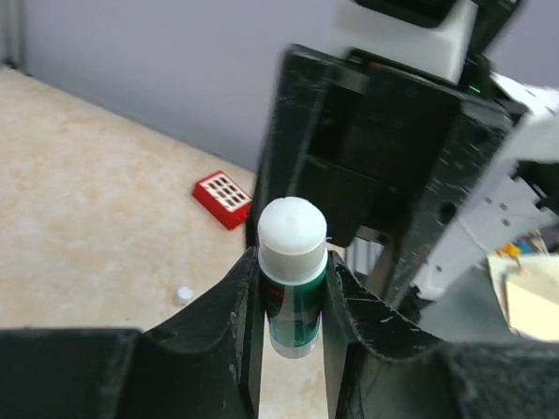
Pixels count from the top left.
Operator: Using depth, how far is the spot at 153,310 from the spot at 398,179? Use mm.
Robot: Roughly 454 millimeters.
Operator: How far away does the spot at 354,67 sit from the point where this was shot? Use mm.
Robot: Roughly 172 millimeters.
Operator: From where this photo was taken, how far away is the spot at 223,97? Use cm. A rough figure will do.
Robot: Roughly 79 centimeters.
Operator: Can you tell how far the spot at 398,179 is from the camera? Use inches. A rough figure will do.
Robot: Roughly 7 inches.
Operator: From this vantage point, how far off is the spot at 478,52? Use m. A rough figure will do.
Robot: Roughly 0.24 meters.
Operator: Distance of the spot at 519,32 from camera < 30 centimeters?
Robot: Nope.
